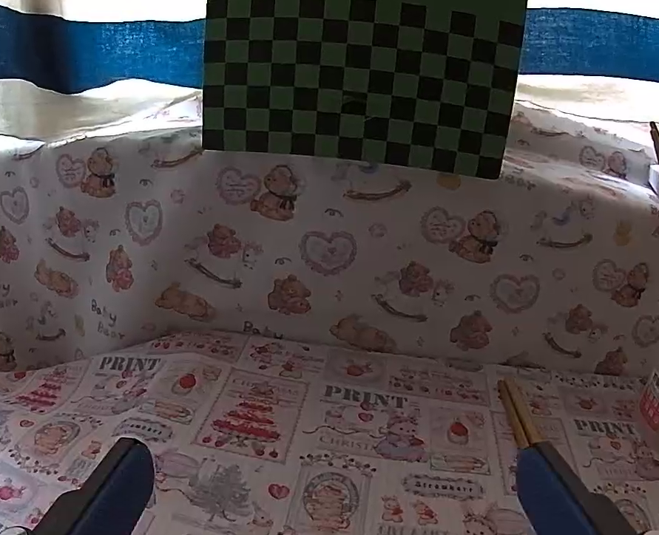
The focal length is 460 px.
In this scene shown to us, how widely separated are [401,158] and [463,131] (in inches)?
1.49

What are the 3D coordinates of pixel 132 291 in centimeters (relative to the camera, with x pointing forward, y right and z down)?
(30.9, -14.4, 1.5)

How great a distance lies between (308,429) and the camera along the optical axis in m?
0.248

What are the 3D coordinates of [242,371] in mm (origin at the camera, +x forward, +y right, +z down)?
(292, -58, 68)

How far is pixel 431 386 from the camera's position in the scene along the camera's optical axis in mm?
294

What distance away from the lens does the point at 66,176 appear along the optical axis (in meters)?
0.286

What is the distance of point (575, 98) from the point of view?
0.335m

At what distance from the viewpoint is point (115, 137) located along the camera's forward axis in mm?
281

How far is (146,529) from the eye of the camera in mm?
172

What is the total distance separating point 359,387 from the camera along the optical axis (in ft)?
0.940

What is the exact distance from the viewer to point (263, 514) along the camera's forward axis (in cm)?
19.0

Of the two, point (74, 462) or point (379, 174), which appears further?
point (379, 174)

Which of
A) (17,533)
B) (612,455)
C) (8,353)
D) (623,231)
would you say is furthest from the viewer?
(8,353)

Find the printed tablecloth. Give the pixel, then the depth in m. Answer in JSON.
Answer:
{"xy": [305, 509], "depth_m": 0.195}

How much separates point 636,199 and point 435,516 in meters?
0.250

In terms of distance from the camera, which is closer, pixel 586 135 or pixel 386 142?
pixel 386 142

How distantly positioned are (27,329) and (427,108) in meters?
0.369

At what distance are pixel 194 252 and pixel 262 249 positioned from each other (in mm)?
48
